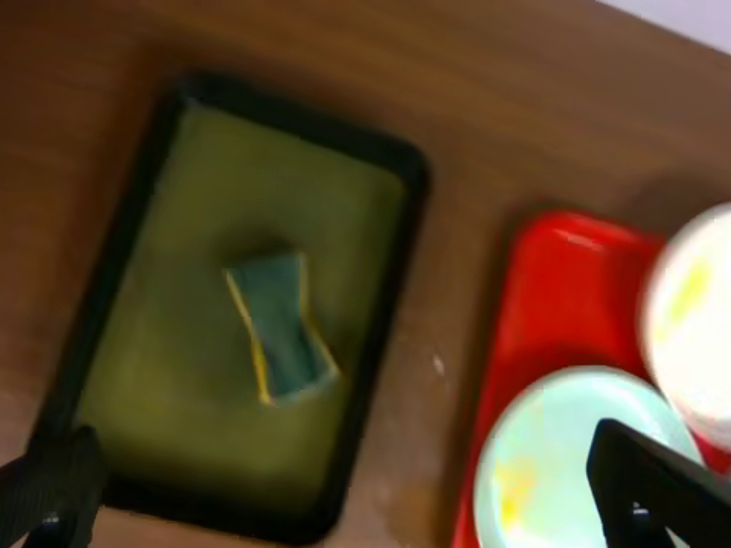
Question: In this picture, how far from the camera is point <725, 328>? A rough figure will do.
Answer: ~16 inches

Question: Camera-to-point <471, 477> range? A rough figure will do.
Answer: ~14 inches

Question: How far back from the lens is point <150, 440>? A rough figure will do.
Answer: ~12 inches

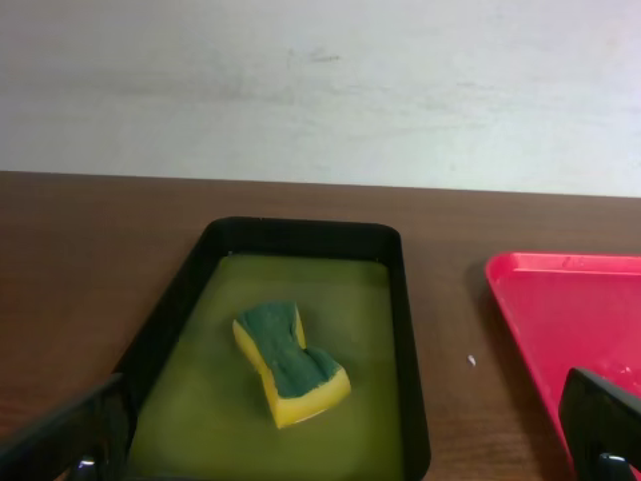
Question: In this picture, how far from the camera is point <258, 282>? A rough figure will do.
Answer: ~16 inches

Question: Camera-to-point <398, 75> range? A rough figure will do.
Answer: ~21 inches

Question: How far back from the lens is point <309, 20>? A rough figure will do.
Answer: ~21 inches

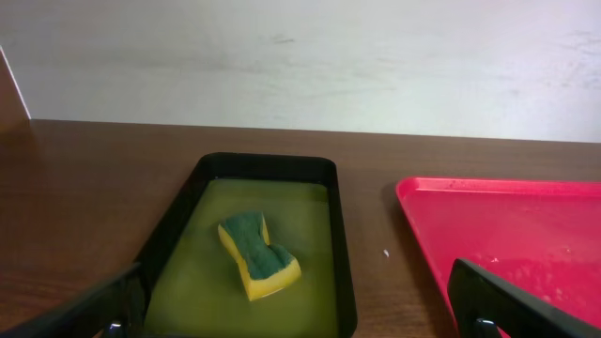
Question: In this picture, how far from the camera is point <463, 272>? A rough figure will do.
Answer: ~4 inches

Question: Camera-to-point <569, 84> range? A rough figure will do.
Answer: ~23 inches

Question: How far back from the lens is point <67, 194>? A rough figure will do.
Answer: ~16 inches

